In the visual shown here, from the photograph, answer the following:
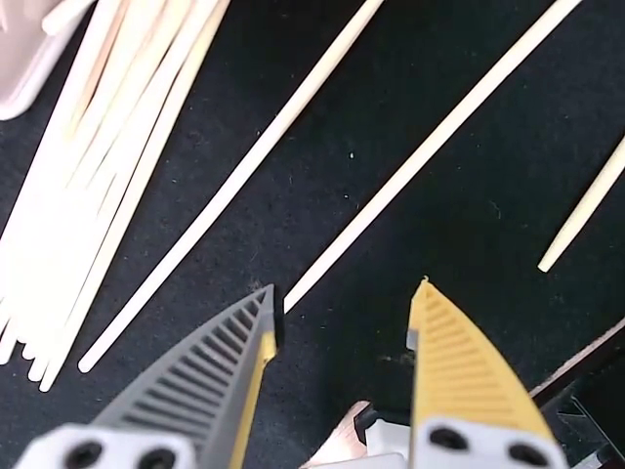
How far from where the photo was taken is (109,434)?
0.07 meters

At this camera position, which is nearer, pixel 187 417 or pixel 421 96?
pixel 187 417

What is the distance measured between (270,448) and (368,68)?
172mm

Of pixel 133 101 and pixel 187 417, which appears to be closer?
pixel 187 417

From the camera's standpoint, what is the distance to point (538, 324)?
18.3 cm

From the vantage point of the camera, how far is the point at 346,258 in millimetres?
179

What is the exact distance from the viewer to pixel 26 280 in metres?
0.19

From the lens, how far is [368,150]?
16.6 cm

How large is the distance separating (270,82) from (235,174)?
36mm

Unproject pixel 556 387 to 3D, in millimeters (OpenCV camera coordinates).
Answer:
(107, 67, 188)

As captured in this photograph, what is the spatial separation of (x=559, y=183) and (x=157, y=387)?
154 millimetres

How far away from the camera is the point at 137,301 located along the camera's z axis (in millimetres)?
189

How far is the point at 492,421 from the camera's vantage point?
79 mm

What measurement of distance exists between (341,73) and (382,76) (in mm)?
15

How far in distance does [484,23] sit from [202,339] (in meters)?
0.14

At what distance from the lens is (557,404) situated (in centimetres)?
18.9

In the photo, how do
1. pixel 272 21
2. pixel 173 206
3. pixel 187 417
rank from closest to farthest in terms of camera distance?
pixel 187 417 → pixel 272 21 → pixel 173 206

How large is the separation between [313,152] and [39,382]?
16.4 centimetres

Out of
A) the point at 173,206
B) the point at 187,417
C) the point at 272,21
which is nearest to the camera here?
the point at 187,417

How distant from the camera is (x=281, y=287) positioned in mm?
184

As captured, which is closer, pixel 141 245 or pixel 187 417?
pixel 187 417

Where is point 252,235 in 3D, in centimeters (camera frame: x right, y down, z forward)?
(-2.0, 0.3, 17.8)

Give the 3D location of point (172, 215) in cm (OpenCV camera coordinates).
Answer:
(-5.2, -0.5, 17.7)
